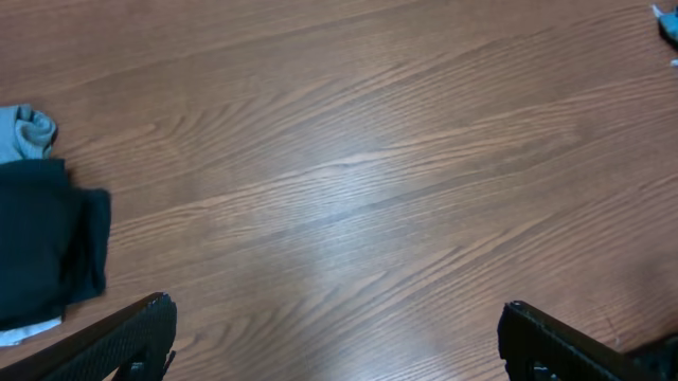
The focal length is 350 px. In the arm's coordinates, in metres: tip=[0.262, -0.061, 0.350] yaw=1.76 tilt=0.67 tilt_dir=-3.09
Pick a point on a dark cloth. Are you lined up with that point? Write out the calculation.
Dark cloth: at (55, 215)
Spot straight below the gripper: (309, 275)
Offset right in the picture ≈ -0.264 m
Offset up in the picture ≈ 0.060 m
Picture right, in the arm's axes = (cos(yaw), sin(yaw)) = (cos(1.76), sin(1.76)) = (-0.188, 0.982)
Picture up, in the arm's axes = (-sin(yaw), cos(yaw)) = (-0.982, -0.188)
Move = offset right · picture right + offset up · picture up = -0.264 · (-0.188, 0.982) + 0.060 · (-0.982, -0.188) = (-0.009, -0.271) m
Target = tip + move = (0.262, -0.061) + (-0.009, -0.271) = (0.253, -0.332) m
Length of the move = √((-0.009)² + (-0.271)²) = 0.271 m
Lined up (within 0.02 m)? 0.271 ≥ 0.02, so no
